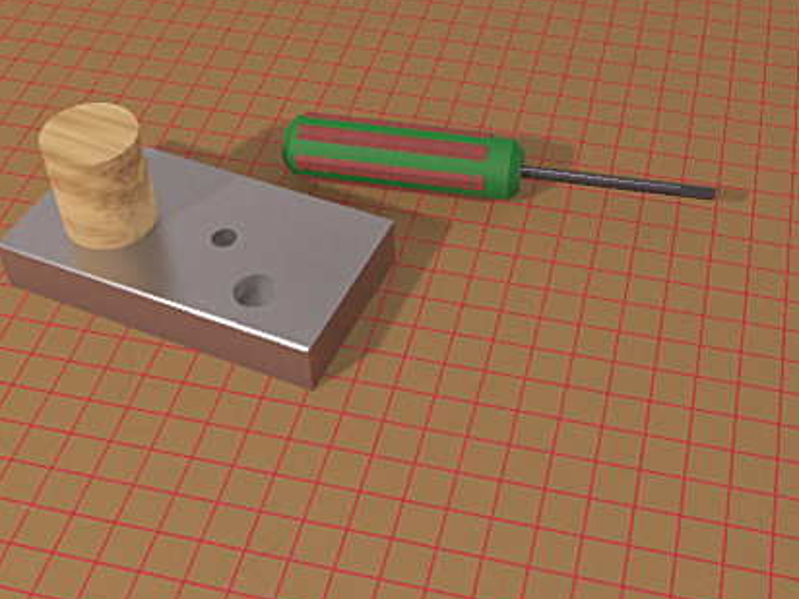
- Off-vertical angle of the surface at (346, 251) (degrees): 90
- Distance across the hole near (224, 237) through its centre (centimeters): 0.7
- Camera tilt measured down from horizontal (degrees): 48
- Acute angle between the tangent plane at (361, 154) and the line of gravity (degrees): 37
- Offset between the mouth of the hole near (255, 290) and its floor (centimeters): 0.6
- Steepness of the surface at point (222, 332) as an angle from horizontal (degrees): 89
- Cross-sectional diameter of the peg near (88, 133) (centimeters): 2.5
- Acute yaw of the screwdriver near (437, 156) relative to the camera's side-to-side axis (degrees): 12
